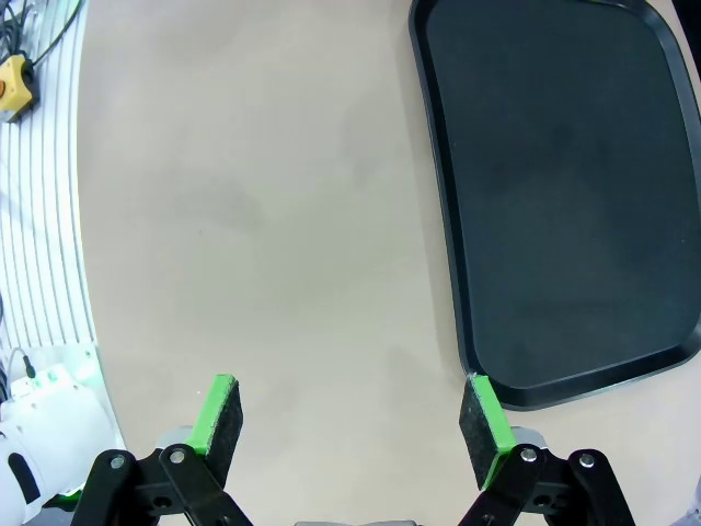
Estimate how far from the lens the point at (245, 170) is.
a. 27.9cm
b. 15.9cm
a
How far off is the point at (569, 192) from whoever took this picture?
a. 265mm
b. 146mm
a
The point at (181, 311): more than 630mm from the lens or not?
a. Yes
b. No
b
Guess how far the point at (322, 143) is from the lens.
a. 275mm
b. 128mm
a
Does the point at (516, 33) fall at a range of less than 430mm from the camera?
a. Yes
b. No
a
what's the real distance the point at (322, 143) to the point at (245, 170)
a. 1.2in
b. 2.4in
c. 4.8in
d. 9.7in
b
